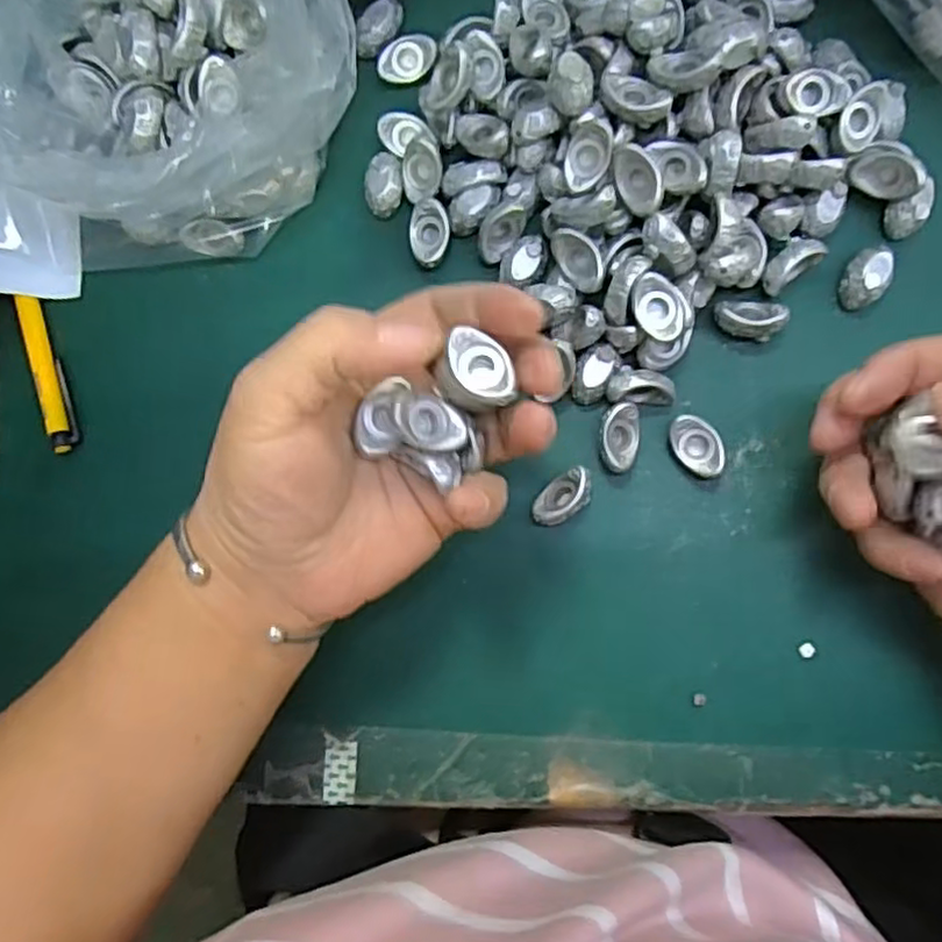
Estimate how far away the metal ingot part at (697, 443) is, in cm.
29.1
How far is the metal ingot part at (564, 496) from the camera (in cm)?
29.1
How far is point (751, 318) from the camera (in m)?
0.287
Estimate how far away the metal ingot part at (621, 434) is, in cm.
29.3
